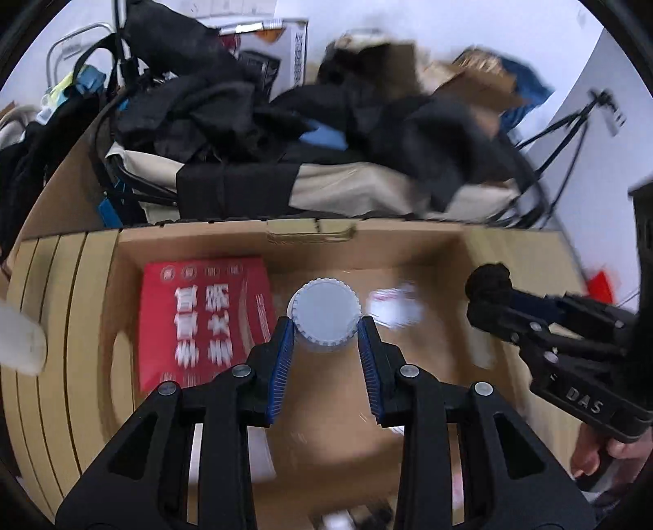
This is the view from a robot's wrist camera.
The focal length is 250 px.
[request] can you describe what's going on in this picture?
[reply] a black gripper with blue-ridged fingertips is reaching around a round white ribbed cap over an open cardboard box, with a red package inside and a pile of black bags and fabric behind it.
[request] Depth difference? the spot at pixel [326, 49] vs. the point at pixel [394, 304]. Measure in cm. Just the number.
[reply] 23.9
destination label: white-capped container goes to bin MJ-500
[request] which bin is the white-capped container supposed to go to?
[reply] MJ-500
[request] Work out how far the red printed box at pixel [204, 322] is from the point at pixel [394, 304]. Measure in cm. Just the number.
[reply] 17.4
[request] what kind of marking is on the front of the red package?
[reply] large white chinese-style characters
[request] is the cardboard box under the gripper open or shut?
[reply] open
